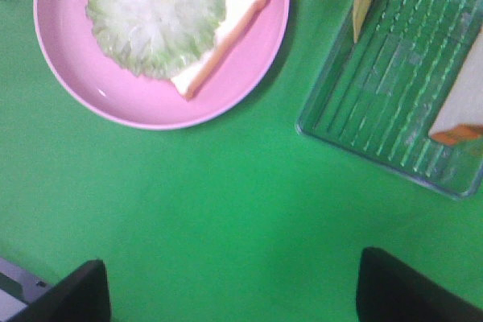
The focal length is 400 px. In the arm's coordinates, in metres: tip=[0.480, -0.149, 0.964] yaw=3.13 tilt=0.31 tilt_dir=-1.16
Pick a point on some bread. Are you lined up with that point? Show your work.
Bread: pixel (242, 11)
Going straight down, the gripper lands at: (253, 193)
Error right in the picture ≈ -0.011 m
Error up in the picture ≈ 0.148 m
Picture right, in the arm's axes = (cos(yaw), sin(yaw)) = (cos(3.13), sin(3.13)) = (-1.000, 0.012)
Picture up, in the arm's axes = (-sin(yaw), cos(yaw)) = (-0.012, -1.000)
Move = error right × picture right + error up × picture up = -0.011 × (-1.000, 0.012) + 0.148 × (-0.012, -1.000) = (0.009, -0.148) m
New position = tip + move = (0.480, -0.149) + (0.009, -0.148) = (0.489, -0.297) m
Distance to move = √(0.009² + (-0.148)²) = 0.148 m
Lined up (within 0.02 m)? 0.148 ≥ 0.02, so no
